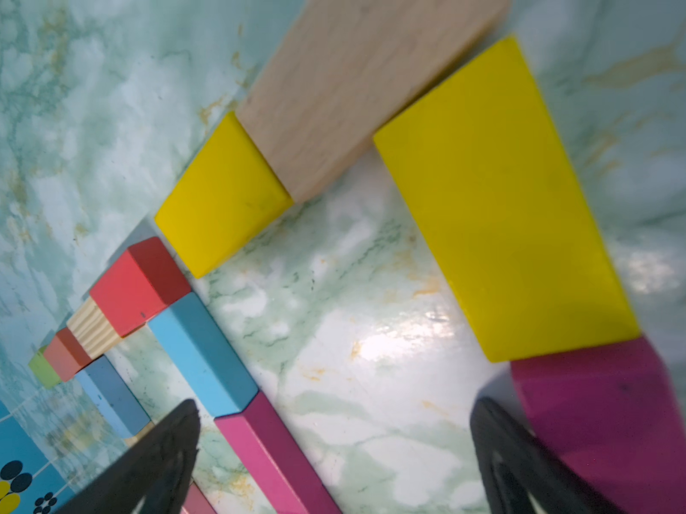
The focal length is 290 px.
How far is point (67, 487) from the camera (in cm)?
55.5
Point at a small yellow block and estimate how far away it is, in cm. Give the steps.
Position in the image: (222, 196)
Edge pixels: (189, 165), (252, 238)
Size in the image = sqrt((252 - 189)^2 + (238 - 165)^2) = 96 px
True size ≈ 2.9 cm
Depth = focal length * true size / size in the image = 290 * 2.9 / 96 = 8.8 cm
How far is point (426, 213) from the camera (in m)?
0.066
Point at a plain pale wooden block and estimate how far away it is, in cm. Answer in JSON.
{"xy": [347, 88], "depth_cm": 6.5}
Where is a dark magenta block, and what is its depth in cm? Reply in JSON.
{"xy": [614, 423], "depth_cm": 6.2}
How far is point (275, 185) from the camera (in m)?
0.081
